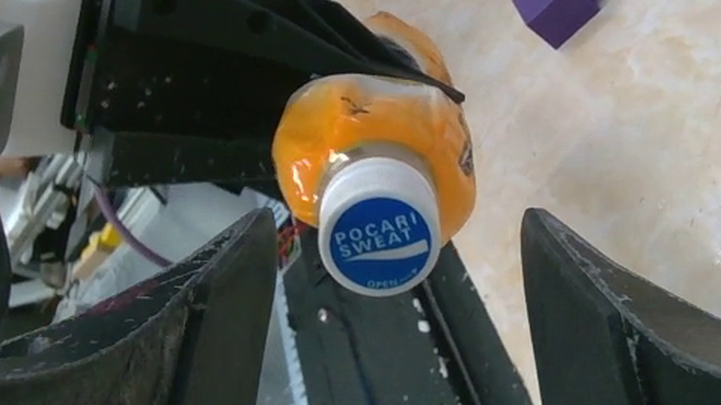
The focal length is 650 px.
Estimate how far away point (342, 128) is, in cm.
18.4
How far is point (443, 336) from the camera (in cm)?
39.3
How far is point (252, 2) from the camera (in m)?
0.23
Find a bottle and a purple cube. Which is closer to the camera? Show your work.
Bottle: pixel (375, 154), depth ≈ 17.4 cm
Purple cube: pixel (556, 0), depth ≈ 39.8 cm
Compare the depths: 17.4 < 39.8
Closer to the camera: bottle
